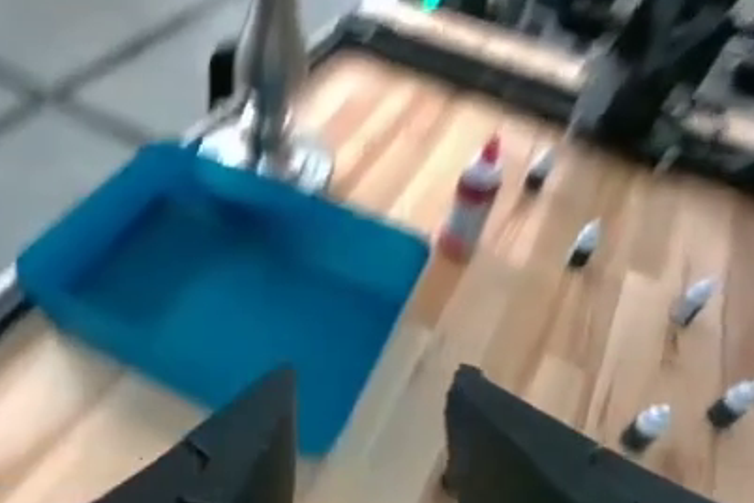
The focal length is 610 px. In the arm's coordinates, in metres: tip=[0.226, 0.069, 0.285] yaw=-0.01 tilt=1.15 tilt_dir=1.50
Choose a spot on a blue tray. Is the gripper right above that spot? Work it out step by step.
Blue tray: pixel (222, 288)
Where the gripper would land: below the image
Error right in the image ~ -0.066 m
Error up in the image ~ 0.291 m
Image right, in the arm's axes = (cos(yaw), sin(yaw)) = (cos(-0.01), sin(-0.01)) = (1.000, -0.010)
Image up, in the arm's axes = (-sin(yaw), cos(yaw)) = (0.010, 1.000)
Move = error right * image right + error up * image up = -0.066 * (1.000, -0.010) + 0.291 * (0.010, 1.000) = (-0.063, 0.292) m
Goal = tip + move = (0.226, 0.069) + (-0.063, 0.292) = (0.163, 0.361) m
Distance to move = sqrt((-0.063)**2 + 0.292**2) = 0.299 m
Lined up (within 0.02 m)? 0.299 >= 0.02, so no
